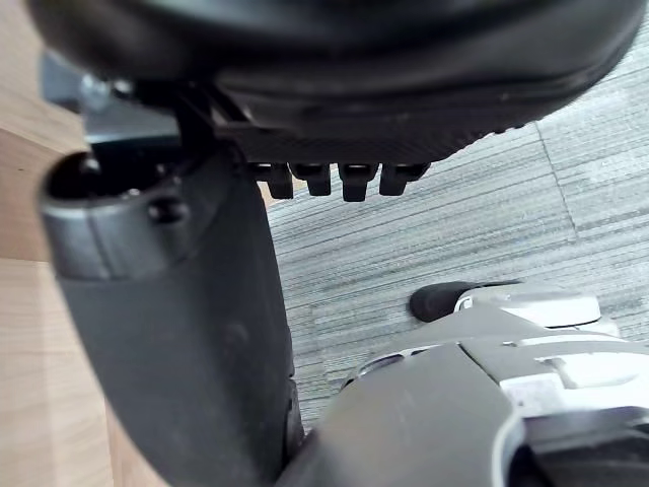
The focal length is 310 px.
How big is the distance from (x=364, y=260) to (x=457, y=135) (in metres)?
0.55

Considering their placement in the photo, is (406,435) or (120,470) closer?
(406,435)

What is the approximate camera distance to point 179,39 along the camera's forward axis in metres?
0.04

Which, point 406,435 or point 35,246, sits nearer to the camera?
point 406,435

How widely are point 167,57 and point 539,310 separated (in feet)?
0.60

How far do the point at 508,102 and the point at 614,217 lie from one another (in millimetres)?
631

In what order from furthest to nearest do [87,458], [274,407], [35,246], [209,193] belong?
[87,458]
[35,246]
[274,407]
[209,193]

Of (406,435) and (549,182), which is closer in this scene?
(406,435)

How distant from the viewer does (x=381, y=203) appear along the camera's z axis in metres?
0.61

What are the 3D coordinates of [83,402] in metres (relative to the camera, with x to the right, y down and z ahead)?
(-0.497, 0.312, 0.602)

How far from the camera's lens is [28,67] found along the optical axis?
22.8cm

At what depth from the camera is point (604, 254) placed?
0.50 meters

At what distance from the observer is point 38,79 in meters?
0.24

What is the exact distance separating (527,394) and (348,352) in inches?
21.96

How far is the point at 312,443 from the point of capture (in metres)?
0.07

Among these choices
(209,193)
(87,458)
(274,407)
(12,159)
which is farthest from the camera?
(87,458)

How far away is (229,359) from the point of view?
5.0cm

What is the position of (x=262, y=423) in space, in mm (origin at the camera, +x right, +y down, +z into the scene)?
(-14, 36, 62)

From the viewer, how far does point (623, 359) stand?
6.4 centimetres

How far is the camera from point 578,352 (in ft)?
0.22

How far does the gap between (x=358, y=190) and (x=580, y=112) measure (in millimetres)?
624

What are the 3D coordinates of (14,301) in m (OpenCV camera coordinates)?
(-0.569, 0.099, 0.535)

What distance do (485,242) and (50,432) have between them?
0.85m
